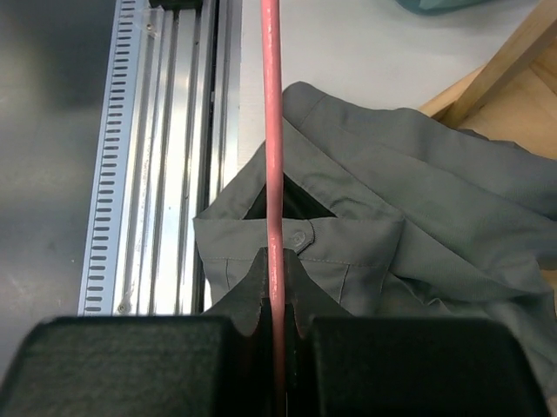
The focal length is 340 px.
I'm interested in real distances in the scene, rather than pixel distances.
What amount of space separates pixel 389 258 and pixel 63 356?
11.29 inches

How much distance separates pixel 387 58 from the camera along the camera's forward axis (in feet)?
1.338

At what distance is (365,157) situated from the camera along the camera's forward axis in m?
0.330

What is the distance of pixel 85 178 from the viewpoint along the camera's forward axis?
40.6cm

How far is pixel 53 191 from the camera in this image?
40.5 centimetres

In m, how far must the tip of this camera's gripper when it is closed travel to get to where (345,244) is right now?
0.147

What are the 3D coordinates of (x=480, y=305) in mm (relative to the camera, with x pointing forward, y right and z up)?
(297, 175, -82)

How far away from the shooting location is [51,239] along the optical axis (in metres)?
0.393

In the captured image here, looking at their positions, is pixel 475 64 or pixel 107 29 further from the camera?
pixel 107 29

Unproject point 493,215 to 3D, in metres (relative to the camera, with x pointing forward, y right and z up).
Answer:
(0.298, 0.187, -0.003)

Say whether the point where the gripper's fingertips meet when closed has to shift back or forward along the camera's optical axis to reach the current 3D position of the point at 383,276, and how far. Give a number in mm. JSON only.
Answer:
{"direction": "forward", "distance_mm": 150}

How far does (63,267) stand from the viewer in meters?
0.385

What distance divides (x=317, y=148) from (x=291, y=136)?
0.102 feet

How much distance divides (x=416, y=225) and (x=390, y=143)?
0.082m

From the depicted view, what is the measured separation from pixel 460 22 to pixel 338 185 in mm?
274

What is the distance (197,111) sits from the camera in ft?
1.354

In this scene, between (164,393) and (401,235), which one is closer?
(164,393)

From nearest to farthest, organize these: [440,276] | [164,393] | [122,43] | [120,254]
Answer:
[164,393], [440,276], [120,254], [122,43]

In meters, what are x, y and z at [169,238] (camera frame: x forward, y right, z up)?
(0.383, -0.127, -0.030)

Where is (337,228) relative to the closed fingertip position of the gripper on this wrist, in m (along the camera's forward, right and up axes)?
(0.141, 0.049, 0.006)

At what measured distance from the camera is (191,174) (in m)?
0.398

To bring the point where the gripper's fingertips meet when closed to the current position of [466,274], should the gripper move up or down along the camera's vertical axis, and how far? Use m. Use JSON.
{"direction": "down", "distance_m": 0.032}

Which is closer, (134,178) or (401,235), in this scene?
(401,235)

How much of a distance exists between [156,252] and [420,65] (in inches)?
14.89

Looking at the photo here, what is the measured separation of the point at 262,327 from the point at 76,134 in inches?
17.64

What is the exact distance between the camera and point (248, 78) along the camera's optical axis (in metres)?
0.417

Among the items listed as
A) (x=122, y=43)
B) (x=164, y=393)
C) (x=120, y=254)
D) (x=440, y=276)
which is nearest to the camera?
(x=164, y=393)
